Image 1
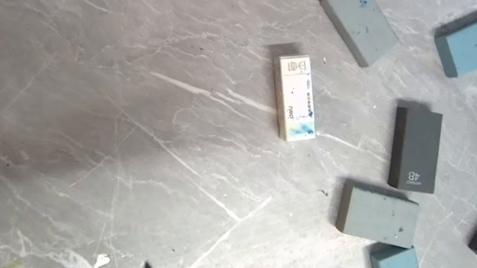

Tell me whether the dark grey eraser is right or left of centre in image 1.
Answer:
right
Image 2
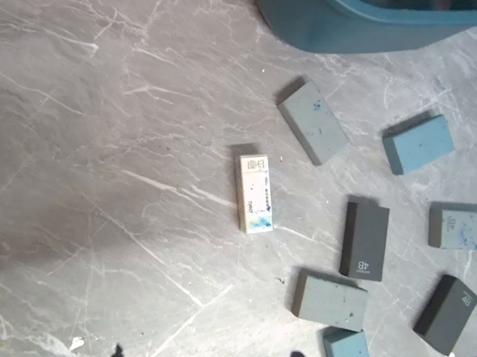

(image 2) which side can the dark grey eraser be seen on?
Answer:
right
